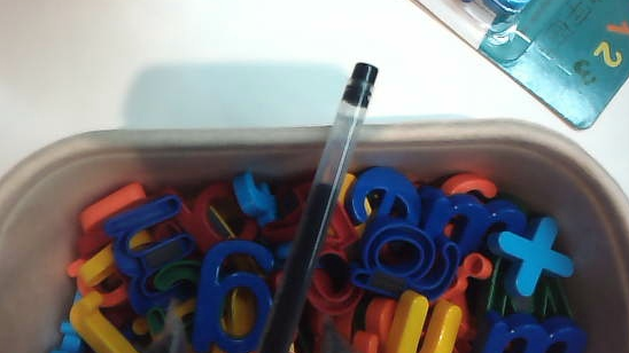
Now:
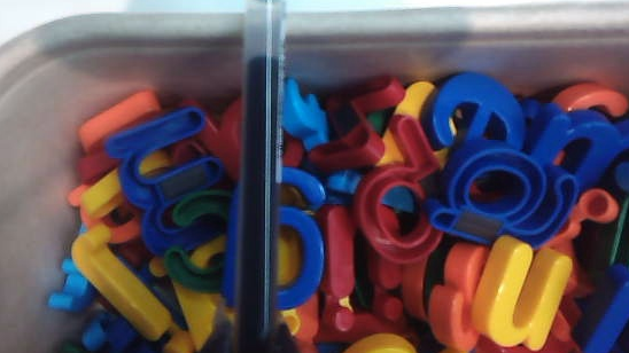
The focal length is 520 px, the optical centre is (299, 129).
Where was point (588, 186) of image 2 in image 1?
[469, 251]
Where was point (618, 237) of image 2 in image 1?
[492, 290]
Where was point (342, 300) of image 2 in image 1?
[288, 347]
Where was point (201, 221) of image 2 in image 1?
[176, 286]
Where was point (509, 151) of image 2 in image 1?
[405, 226]
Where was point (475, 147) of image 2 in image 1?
[382, 222]
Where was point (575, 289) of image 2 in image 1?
[467, 332]
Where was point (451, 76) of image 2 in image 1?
[367, 169]
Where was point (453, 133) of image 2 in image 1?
[368, 212]
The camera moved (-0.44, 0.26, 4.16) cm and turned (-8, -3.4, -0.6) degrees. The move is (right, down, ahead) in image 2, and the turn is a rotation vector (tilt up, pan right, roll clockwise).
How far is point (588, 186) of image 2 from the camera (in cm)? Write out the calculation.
Match in image 1: (469, 251)
Lens distortion: small
Without the rotation = (469, 251) rotated by (8, 3.4, 0.6) degrees = (499, 180)
Parallax in x = 499 - 588 = -89 px
Pixels from centre = 499 - 299 = 200 px
Depth = (focal length · move right - pixels from centre · move ahead) / parallax = (520 · (-0.44) - 200 · 4.16) / (-89) = (-228.8 - 832) / (-89) = -1060.8 / (-89) = 11.9 cm
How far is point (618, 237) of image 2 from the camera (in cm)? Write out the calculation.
Match in image 1: (492, 290)
Lens distortion: small
Without the rotation = (492, 290) rotated by (8, 3.4, 0.6) degrees = (520, 218)
Parallax in x = 520 - 618 = -98 px
Pixels from centre = 520 - 299 = 221 px
Depth = (focal length · move right - pixels from centre · move ahead) / parallax = (520 · (-0.44) - 221 · 4.16) / (-98) = (-228.8 - 919.36) / (-98) = -1148.16 / (-98) = 11.7 cm
